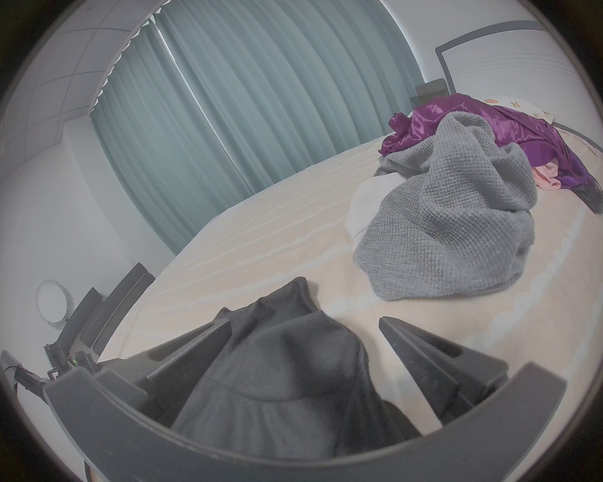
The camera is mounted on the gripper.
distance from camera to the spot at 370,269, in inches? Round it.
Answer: 5 inches, roughly.
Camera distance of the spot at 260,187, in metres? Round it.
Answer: 1.36 metres or so.
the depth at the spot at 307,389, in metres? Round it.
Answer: 0.09 metres or so.
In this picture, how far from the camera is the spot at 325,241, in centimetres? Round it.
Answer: The depth is 24 centimetres.
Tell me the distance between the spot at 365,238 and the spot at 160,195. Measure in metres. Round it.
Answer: 2.23 metres or so.
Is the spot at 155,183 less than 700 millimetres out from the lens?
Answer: No.
